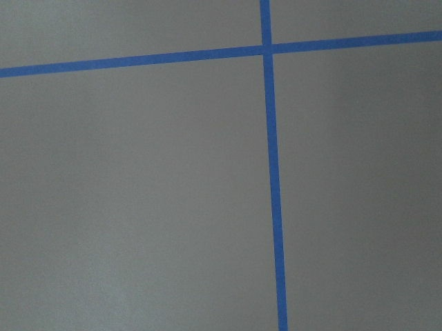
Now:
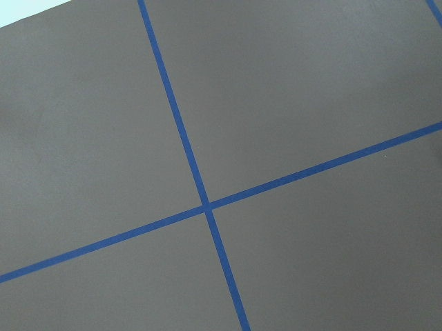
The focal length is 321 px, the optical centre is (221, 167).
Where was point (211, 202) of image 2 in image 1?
[274, 44]
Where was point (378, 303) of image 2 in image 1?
[428, 209]
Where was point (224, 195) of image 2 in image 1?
[292, 40]
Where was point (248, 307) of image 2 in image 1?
[283, 177]
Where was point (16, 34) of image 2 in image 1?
out of view
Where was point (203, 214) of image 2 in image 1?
[260, 57]
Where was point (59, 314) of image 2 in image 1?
[63, 131]
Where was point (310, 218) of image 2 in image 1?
[388, 96]
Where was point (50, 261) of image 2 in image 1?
[59, 67]
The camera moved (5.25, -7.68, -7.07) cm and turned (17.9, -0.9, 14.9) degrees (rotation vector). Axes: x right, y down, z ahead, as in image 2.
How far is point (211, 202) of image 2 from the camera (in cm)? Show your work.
Match in image 1: (274, 44)
Lens distortion: small
Without the rotation = (274, 44) rotated by (-17.9, 0.9, -14.9) degrees = (257, 139)
Parallax in y = 139 - 202 = -63 px
Pixels from centre = 139 - 167 = -28 px
Depth = (focal length · move down - pixels from centre · move ahead) / parallax = (321 · (-7.68) - (-28) · (-7.07)) / (-63) = (-2465.28 - 197.96) / (-63) = -2663.24 / (-63) = 42.3 cm
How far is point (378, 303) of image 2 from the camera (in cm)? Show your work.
Match in image 1: (428, 209)
Lens distortion: small
Without the rotation = (428, 209) rotated by (-17.9, 0.9, -14.9) degrees = (467, 256)
Parallax in x = 467 - 378 = 89 px
Pixels from centre = 467 - 221 = 246 px
Depth = (focal length · move right - pixels from centre · move ahead) / parallax = (321 · 5.25 - 246 · (-7.07)) / 89 = (1685.25 - (-1739.22)) / 89 = 3424.47 / 89 = 38.5 cm
